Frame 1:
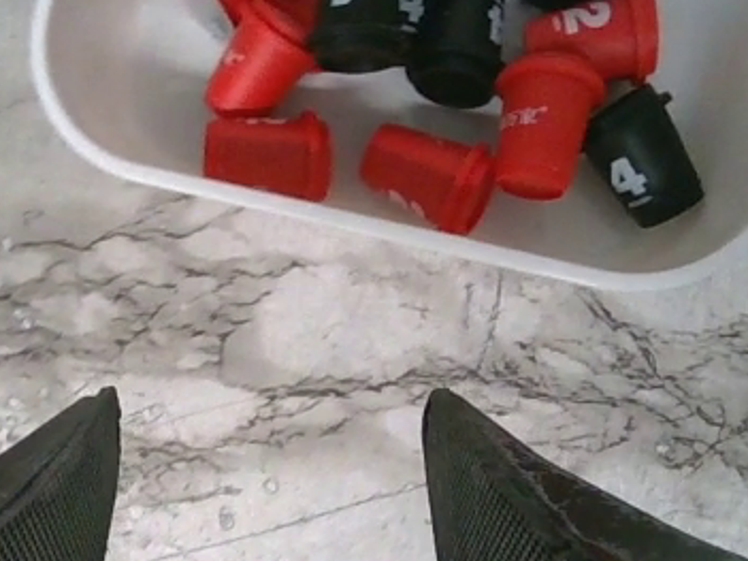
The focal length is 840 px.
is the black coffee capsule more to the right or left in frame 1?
right
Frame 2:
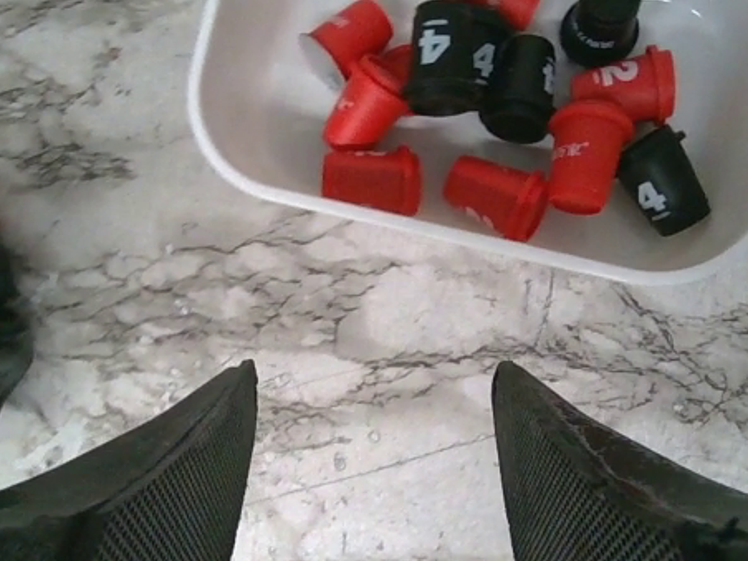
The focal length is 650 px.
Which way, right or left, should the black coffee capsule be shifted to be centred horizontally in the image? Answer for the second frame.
left
